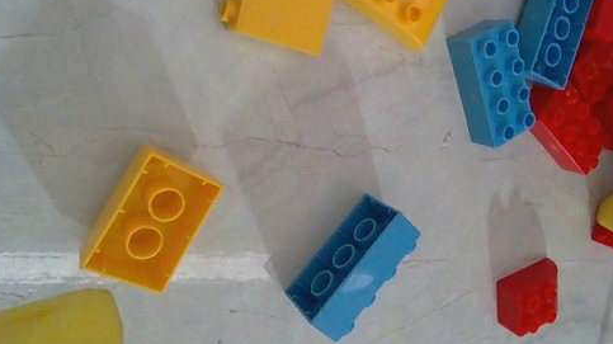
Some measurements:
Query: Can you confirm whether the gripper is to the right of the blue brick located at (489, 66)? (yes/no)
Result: No
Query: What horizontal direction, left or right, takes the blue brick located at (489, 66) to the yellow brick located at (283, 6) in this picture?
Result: Left
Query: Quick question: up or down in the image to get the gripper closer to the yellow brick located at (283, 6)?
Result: Up
